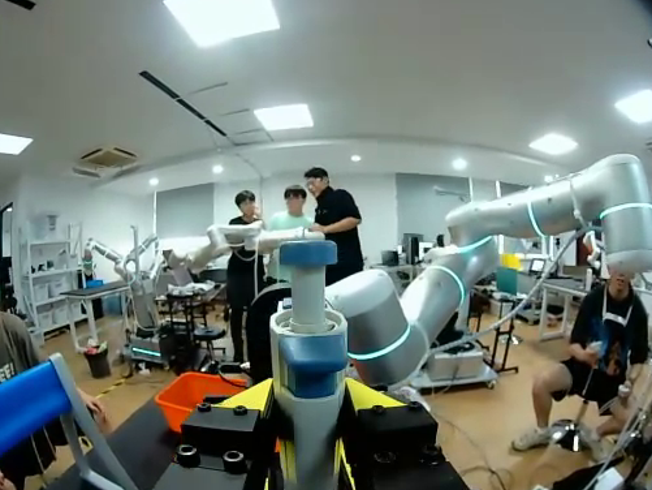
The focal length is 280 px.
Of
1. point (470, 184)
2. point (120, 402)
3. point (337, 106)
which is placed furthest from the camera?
point (470, 184)

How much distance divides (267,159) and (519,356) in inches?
175.79

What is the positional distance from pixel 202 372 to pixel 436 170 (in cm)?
500.5

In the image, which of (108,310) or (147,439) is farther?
(108,310)

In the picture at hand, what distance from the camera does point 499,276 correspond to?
223.8 cm

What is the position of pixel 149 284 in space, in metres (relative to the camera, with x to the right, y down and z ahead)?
(-1.925, 0.389, 2.548)

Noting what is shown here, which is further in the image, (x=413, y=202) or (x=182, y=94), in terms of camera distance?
(x=413, y=202)

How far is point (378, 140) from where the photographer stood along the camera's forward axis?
363.3 centimetres

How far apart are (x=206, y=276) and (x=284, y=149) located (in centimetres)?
274.3

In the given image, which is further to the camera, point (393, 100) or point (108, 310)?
point (108, 310)

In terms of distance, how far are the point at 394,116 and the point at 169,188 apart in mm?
4865

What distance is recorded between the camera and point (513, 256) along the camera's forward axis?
13.305ft

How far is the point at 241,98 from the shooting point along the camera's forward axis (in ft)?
7.920

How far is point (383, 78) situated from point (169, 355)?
328.9cm

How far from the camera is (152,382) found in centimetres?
184.6

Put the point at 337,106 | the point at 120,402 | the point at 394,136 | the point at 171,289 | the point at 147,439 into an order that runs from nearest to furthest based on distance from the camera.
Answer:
the point at 147,439 < the point at 120,402 < the point at 171,289 < the point at 337,106 < the point at 394,136

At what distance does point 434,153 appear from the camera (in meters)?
3.971

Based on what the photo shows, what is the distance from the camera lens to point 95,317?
11.607 feet

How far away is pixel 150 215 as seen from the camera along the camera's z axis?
18.393 ft

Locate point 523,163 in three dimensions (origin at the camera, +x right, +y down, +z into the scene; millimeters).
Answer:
(3403, -1503, 3723)

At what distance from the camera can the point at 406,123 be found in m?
3.183

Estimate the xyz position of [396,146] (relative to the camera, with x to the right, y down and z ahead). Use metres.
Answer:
(1.036, -1.456, 3.800)

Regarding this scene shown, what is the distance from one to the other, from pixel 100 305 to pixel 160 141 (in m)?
3.240
